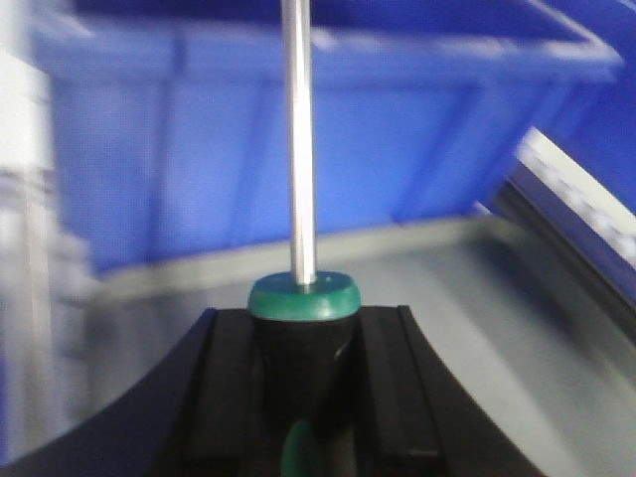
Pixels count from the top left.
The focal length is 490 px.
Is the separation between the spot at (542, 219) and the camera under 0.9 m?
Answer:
yep
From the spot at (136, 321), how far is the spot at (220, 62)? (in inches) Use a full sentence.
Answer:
The spot at (136, 321) and the spot at (220, 62) are 6.3 in apart.
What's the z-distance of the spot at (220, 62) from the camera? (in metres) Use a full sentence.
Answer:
From where the picture was taken, the spot at (220, 62) is about 0.224 m away.
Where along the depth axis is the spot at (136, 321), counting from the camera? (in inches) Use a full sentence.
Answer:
In this image, the depth of the spot at (136, 321) is roughly 11.5 in.
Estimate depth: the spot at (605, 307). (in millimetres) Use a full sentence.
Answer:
The spot at (605, 307) has a depth from the camera of 385 mm.
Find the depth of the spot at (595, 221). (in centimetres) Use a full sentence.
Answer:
The range from the camera to the spot at (595, 221) is 49.4 cm.
